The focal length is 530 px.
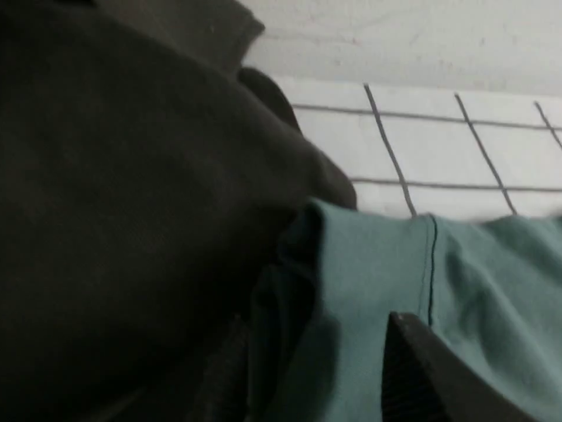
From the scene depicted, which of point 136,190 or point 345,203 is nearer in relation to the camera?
point 136,190

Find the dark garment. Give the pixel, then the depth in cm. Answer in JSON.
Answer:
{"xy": [78, 205], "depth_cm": 11.9}

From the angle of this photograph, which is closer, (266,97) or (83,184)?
(83,184)

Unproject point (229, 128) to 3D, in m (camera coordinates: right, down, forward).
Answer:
(-0.013, -0.021, 0.135)

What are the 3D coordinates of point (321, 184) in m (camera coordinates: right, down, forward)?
(0.012, -0.008, 0.156)

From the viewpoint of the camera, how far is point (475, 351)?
0.166m

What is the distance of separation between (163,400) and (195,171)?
0.064m

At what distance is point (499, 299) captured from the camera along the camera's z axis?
0.579ft

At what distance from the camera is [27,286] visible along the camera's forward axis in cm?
11.4

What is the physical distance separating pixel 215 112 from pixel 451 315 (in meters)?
0.103

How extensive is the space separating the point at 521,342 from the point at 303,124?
118mm

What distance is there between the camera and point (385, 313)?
5.83 inches

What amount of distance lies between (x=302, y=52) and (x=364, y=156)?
0.059 m

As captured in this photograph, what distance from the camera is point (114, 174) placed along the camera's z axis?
12.2 cm

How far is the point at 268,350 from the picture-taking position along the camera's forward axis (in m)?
0.138

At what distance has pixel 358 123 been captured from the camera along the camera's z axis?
23.3cm

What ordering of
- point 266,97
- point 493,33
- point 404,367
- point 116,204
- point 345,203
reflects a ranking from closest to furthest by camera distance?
point 404,367, point 116,204, point 345,203, point 266,97, point 493,33

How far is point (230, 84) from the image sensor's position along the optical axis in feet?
0.445
